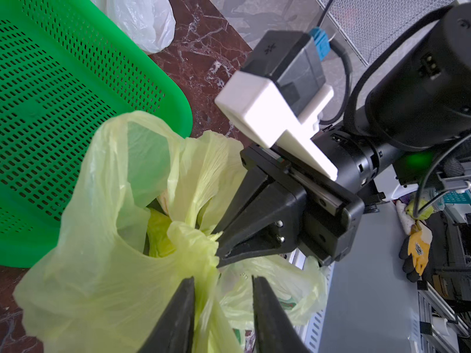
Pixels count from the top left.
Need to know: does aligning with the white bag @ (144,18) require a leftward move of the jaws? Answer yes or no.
Yes.
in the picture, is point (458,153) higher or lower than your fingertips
Higher.
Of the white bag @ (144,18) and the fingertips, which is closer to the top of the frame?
The white bag @ (144,18).
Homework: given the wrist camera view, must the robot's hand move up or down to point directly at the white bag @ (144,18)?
Up.
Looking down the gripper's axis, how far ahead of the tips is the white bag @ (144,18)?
30.0 cm.
